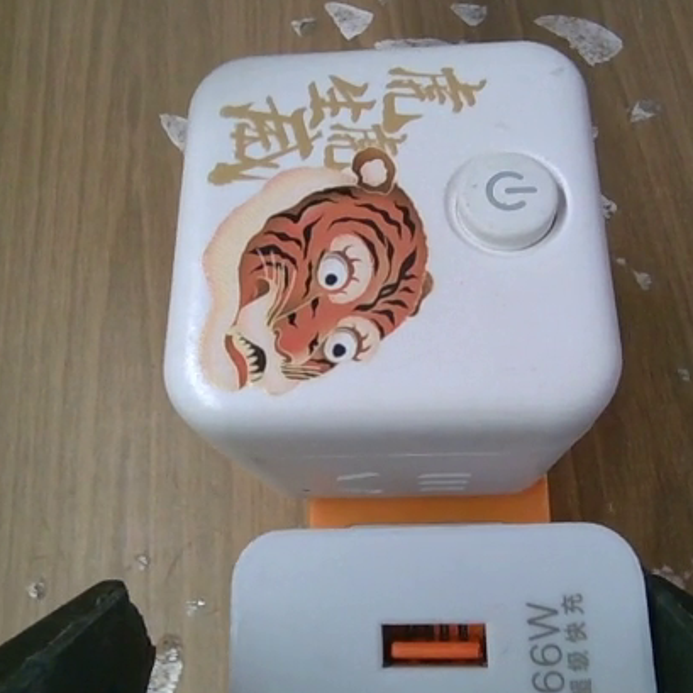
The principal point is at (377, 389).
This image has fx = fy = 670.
Give the plug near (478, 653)'s location relative to the fingertip point as (x, y, z) in meters; axes follow the camera with x right, y down, z forward. 0.011, -0.002, -0.018
Position of the power button w.r.t. the fingertips, camera axes x right, y down, z forward, in meters. 0.015, -0.057, -0.014
From the spot where the gripper fingertips meet, where is the tiger-sticker gadget? I want three numbers in meters, along the camera axes x right, y down, z forward. -0.008, -0.048, -0.014
